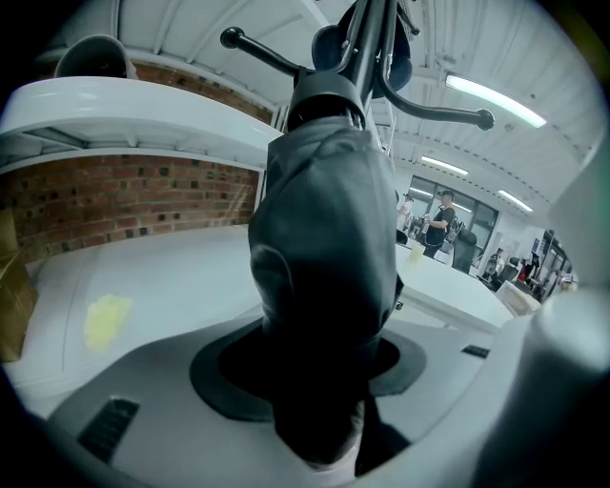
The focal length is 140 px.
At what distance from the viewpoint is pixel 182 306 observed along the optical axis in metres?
0.285

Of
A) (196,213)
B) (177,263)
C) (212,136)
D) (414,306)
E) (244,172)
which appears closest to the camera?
(212,136)

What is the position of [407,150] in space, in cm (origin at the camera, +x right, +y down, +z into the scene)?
(272.0, -251.1, 303.9)

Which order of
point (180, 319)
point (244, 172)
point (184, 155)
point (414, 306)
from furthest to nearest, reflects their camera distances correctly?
1. point (244, 172)
2. point (184, 155)
3. point (414, 306)
4. point (180, 319)

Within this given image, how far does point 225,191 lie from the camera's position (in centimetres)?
81.4

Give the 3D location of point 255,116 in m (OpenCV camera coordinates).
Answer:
(-0.336, -0.829, 0.739)

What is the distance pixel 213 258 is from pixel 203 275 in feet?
0.389

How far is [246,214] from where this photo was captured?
1.019 metres

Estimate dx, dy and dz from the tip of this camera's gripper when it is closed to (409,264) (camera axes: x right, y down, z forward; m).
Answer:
(0.421, 0.039, 0.417)

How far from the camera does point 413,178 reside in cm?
376.1

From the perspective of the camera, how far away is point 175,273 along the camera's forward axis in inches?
14.84

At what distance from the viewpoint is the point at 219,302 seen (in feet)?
1.130

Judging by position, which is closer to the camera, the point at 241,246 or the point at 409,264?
the point at 409,264

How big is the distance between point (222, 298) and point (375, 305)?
16.71 inches

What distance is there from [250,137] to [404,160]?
5.353 metres

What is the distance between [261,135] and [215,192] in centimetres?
72.0

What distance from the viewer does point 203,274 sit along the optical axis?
0.423 metres

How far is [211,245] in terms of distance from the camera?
0.603 meters

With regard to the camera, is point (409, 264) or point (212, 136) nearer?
point (212, 136)

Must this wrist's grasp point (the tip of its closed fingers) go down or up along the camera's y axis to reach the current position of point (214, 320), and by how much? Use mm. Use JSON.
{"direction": "down", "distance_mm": 144}

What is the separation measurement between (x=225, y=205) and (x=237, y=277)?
0.612 m

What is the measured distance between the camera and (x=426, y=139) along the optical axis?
88.44 inches

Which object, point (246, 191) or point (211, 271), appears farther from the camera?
point (246, 191)

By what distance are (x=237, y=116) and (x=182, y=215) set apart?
749 millimetres

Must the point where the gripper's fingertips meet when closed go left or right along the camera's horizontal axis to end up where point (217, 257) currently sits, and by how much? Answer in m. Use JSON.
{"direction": "left", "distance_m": 0.374}

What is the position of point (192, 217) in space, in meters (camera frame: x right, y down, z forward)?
(-0.664, -0.143, 0.698)

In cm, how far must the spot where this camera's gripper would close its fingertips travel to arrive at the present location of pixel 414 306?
41.3
